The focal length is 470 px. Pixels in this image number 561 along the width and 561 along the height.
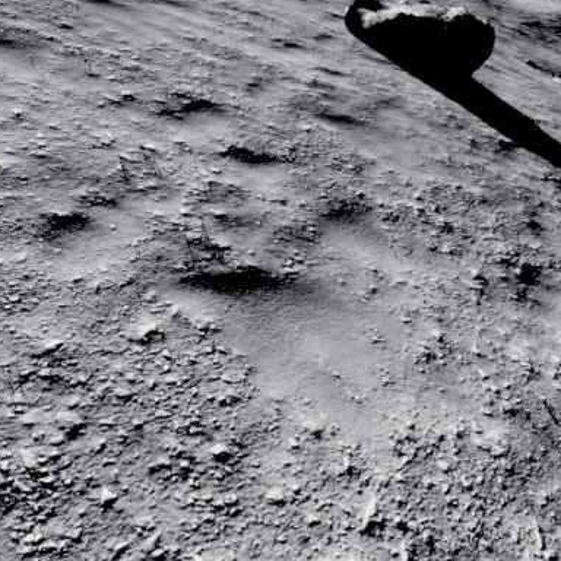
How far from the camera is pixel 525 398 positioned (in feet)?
12.8

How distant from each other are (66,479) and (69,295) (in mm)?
1142

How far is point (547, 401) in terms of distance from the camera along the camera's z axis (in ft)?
13.1

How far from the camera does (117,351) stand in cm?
265

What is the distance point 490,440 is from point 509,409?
427 millimetres

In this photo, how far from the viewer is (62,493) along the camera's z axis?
202cm

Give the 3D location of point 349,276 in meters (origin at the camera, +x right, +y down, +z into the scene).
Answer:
(0.56, -0.04, 4.13)

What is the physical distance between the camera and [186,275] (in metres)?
3.33

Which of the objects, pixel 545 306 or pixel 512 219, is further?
pixel 512 219

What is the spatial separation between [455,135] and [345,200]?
3.98 meters

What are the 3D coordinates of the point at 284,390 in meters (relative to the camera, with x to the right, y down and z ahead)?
(0.00, 0.68, 2.96)

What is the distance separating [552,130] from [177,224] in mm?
9921

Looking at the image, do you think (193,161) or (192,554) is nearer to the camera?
(192,554)

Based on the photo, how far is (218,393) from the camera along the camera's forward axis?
2.74 metres

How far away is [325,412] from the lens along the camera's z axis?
9.77 ft

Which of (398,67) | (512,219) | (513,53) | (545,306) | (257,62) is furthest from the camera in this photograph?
(513,53)

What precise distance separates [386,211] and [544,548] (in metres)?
3.28

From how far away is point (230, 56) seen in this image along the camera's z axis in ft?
22.9

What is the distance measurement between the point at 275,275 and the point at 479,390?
173cm

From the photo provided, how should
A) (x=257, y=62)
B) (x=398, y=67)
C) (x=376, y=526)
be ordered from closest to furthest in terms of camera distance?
1. (x=376, y=526)
2. (x=257, y=62)
3. (x=398, y=67)

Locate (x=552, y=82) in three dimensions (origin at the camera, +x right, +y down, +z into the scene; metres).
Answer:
(13.31, -9.92, 25.35)

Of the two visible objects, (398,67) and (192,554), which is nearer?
(192,554)

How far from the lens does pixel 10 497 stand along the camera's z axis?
6.28 feet
